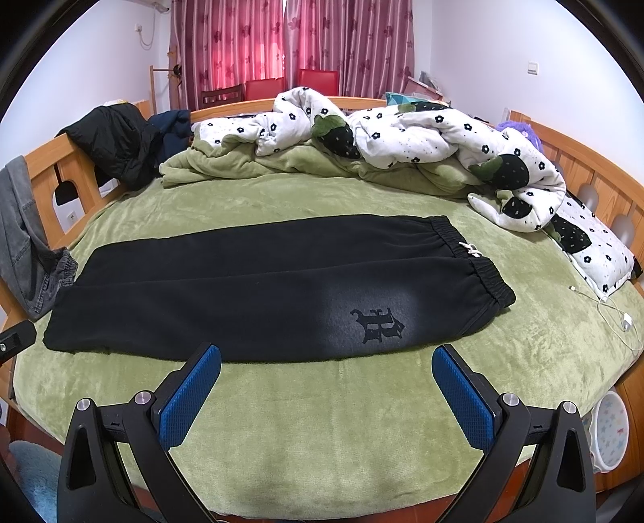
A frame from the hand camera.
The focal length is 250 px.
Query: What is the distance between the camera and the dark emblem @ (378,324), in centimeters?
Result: It's about 33.3 cm away.
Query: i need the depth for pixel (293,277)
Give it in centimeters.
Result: Roughly 39.0 cm from the viewpoint.
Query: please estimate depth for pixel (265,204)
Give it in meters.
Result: That's 0.624 m.
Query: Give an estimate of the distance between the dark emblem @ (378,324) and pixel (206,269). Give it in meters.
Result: About 0.322 m.
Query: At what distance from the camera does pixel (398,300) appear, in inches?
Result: Around 14.3 in.
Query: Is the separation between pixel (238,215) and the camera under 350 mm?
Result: No.
